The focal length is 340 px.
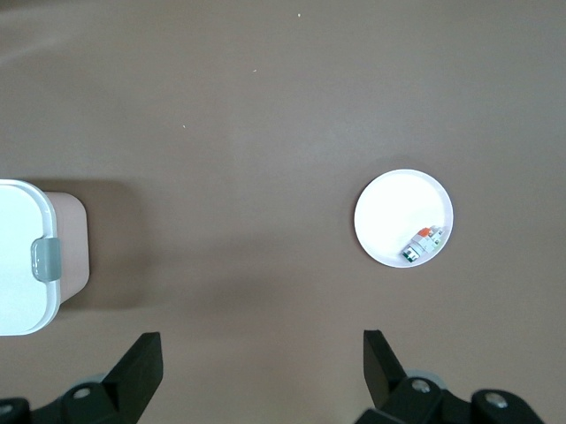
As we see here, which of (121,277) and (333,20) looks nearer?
(333,20)

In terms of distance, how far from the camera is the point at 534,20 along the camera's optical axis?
24.36 inches

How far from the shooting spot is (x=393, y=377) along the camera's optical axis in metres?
0.11

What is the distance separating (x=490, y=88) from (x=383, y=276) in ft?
1.32

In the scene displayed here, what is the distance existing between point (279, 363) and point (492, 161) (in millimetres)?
567

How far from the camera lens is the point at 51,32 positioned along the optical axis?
2.071ft

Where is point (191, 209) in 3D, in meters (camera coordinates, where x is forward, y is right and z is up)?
(0.656, -0.179, 0.007)

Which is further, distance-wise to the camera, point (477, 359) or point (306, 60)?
point (477, 359)

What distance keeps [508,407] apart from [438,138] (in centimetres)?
62.4

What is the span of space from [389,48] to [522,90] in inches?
10.21

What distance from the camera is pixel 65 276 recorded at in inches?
22.01

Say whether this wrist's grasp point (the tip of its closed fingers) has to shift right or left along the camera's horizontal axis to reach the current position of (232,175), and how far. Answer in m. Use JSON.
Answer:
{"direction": "left", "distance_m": 0.090}

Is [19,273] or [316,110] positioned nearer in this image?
[19,273]

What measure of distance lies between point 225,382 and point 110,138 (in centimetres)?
52.9

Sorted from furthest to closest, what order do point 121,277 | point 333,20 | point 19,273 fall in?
point 121,277 > point 333,20 > point 19,273

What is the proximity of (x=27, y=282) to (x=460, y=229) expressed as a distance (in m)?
0.74

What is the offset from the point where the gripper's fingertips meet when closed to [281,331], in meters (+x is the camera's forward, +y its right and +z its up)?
(0.510, 0.004, -0.174)

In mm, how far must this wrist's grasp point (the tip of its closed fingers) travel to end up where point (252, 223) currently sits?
497

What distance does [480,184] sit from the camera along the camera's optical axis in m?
0.65

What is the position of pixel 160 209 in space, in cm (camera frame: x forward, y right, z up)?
(65.7, -24.0, 0.7)

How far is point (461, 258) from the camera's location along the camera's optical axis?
65.7 centimetres

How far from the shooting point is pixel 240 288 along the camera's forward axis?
66.7 centimetres

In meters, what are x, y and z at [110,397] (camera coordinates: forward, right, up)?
(0.110, -0.057, -0.060)

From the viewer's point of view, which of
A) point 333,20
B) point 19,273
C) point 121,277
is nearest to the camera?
point 19,273

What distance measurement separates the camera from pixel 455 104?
0.63 meters

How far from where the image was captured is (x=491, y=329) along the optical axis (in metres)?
0.67

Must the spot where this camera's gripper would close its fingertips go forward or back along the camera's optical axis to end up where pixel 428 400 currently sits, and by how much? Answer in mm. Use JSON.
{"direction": "back", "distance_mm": 67}
